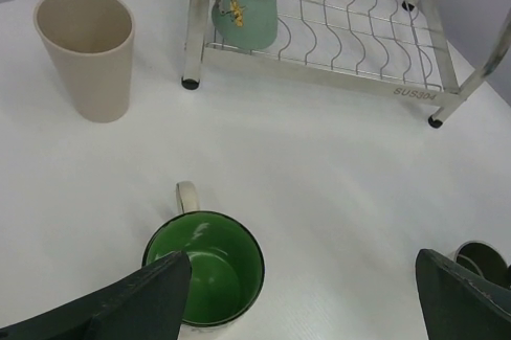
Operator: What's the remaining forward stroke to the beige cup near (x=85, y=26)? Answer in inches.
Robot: ~13.3 in
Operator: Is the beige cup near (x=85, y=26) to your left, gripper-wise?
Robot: yes
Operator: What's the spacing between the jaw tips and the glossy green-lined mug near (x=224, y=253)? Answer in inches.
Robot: ~11.8 in
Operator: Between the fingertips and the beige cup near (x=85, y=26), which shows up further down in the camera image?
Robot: the fingertips
